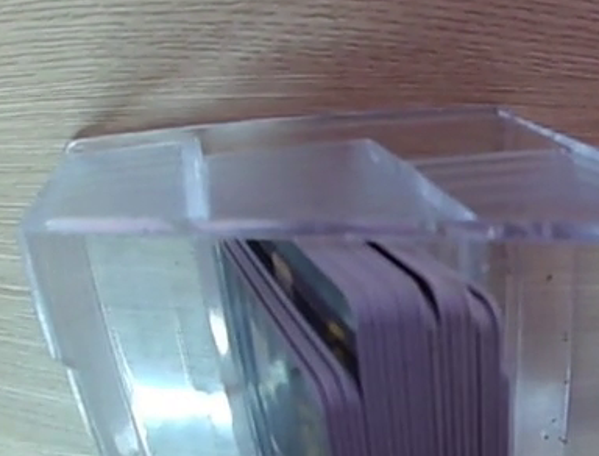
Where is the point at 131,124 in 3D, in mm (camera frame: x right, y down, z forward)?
(-35, -21, 132)

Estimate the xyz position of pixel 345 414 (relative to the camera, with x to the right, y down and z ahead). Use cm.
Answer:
(0.4, 2.0, 6.9)

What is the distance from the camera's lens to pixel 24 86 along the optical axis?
0.134m

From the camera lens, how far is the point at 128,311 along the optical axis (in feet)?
0.463

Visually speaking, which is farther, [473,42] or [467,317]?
[473,42]

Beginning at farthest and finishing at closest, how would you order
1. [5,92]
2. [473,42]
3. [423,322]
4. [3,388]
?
[3,388] → [5,92] → [473,42] → [423,322]

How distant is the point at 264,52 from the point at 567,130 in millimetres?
60

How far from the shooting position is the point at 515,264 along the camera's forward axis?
127 mm

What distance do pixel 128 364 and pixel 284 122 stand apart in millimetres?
66

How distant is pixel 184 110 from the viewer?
12.9cm

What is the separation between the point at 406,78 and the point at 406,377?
0.224 ft

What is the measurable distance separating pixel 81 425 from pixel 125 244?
0.194ft

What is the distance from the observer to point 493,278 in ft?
0.421

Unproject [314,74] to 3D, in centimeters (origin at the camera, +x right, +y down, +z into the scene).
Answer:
(0.2, -2.9, 12.2)

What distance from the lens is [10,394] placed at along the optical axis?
165 mm

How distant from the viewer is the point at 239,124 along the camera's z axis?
0.128m

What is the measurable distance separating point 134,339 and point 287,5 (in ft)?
0.255

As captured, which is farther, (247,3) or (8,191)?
(8,191)

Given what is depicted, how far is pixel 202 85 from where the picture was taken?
12.7cm

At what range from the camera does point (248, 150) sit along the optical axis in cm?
12.6

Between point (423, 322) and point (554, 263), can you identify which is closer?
point (423, 322)

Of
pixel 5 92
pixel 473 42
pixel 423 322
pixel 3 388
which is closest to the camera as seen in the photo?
pixel 423 322

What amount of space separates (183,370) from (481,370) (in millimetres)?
88
